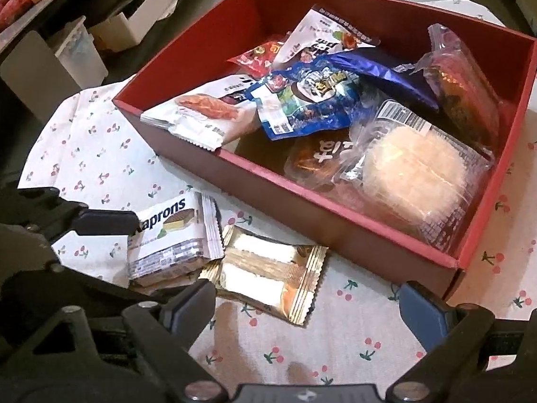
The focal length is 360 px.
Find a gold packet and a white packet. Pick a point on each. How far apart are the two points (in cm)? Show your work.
Gold packet: at (273, 275), depth ≈ 21.7 cm
White packet: at (209, 116), depth ≈ 20.9 cm
Gap across the image ≈ 10.6 cm
Depth gap = 21.7 − 20.9 = 0.8 cm
Total distance = √(gap across the image² + depth gap²) = √(10.6² + 0.8²) = 10.6 cm
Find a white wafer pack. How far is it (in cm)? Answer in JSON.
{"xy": [177, 239], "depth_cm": 23.4}
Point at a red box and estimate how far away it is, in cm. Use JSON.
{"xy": [259, 9], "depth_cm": 33.3}
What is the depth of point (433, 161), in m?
0.185
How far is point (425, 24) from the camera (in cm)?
24.3
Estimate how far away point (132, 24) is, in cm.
72.8
